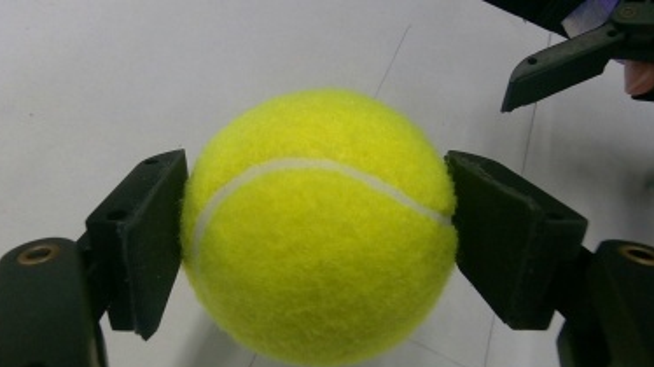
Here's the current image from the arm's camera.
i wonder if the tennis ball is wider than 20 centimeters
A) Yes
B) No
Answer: B
